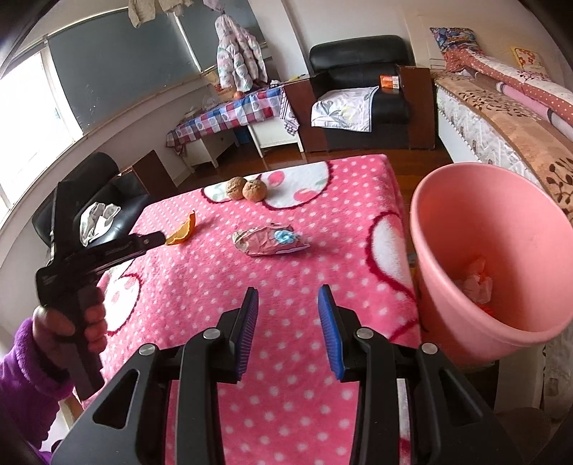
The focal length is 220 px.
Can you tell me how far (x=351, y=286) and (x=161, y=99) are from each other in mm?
2323

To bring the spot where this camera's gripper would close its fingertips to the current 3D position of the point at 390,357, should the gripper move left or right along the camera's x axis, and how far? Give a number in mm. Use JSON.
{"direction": "right", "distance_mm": 35}

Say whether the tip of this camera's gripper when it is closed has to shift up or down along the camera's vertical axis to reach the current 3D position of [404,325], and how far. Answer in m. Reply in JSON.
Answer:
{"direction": "down", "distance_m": 0.029}

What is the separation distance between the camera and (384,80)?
1143mm

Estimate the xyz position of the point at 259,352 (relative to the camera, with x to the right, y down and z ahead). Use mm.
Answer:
(-24, 98, 166)

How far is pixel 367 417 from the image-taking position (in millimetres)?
41

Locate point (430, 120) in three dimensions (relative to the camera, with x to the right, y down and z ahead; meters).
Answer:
(0.841, -0.679, 0.968)

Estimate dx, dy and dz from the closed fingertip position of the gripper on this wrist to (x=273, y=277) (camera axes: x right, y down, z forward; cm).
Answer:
(-1.5, 0.5, 9.1)

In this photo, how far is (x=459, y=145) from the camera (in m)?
0.700

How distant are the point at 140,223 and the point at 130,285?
0.195 metres

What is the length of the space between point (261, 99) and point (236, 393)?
1581mm

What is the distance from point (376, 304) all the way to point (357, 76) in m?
1.704

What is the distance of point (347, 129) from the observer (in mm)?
1190

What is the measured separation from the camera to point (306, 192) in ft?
0.986

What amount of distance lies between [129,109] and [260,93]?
1.185 metres

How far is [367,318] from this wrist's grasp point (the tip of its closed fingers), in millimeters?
72

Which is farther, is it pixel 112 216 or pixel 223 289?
pixel 112 216

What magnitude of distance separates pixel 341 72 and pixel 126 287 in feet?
5.943

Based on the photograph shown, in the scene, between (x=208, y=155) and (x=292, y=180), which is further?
(x=208, y=155)

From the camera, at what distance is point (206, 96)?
1.849m

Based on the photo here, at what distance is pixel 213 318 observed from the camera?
0.204 m

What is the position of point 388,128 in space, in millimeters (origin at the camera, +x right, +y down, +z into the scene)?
(610, -650, 1124)

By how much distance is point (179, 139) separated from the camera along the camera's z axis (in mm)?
1764

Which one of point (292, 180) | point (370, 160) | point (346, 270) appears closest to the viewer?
point (346, 270)

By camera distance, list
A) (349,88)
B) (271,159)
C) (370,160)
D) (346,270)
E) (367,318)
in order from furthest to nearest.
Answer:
(271,159), (349,88), (370,160), (346,270), (367,318)

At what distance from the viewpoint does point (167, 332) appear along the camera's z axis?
20.5 cm

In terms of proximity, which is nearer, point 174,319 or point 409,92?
point 174,319
